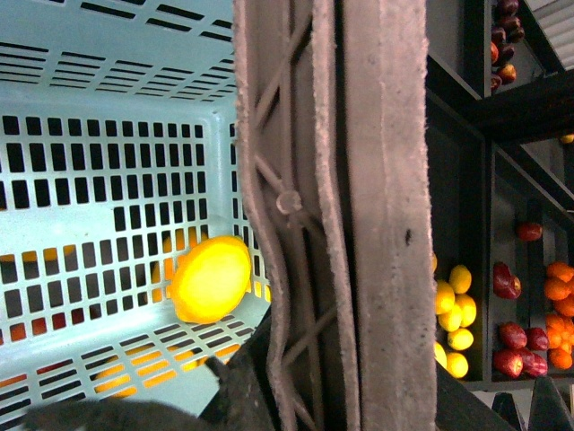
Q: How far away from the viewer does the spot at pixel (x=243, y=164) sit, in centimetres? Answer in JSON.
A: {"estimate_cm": 7.3}
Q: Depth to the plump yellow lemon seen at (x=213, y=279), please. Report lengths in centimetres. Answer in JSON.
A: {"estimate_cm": 32.1}
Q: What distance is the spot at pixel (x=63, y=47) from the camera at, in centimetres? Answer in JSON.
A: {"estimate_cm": 18.8}
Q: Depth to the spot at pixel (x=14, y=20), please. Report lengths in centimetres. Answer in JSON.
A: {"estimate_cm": 16.0}
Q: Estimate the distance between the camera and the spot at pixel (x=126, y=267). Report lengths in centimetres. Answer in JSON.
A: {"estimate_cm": 31.4}
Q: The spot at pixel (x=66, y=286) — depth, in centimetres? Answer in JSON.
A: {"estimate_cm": 28.6}
